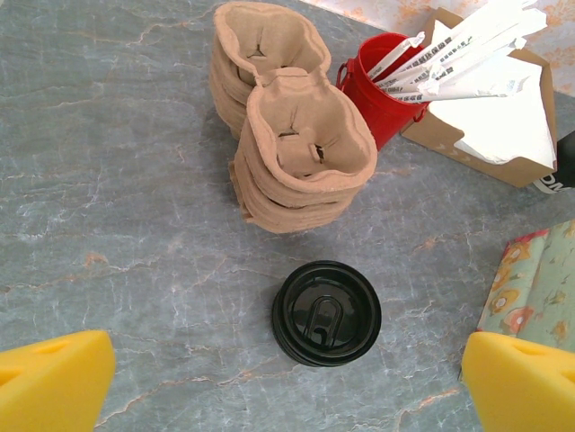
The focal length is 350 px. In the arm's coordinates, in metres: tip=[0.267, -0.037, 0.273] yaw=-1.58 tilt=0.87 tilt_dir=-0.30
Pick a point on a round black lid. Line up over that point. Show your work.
Round black lid: at (326, 310)
Where the gripper would land: (201, 351)
Offset right in the image ≈ 0.103 m
Offset up in the image ≈ 0.034 m
Image right, in the arm's axes = (cos(yaw), sin(yaw)) = (cos(-1.58), sin(-1.58)) = (-0.009, -1.000)
Image up, in the arm's axes = (-sin(yaw), cos(yaw)) = (1.000, -0.009)
Move = offset right × image right + offset up × image up = 0.103 × (-0.009, -1.000) + 0.034 × (1.000, -0.009) = (0.033, -0.103) m
New position = tip + move = (0.267, -0.037) + (0.033, -0.103) = (0.300, -0.140) m
Distance to move = √(0.033² + (-0.103)²) = 0.108 m
Lined up before moving (within 0.02 m)? 0.108 ≥ 0.02, so no
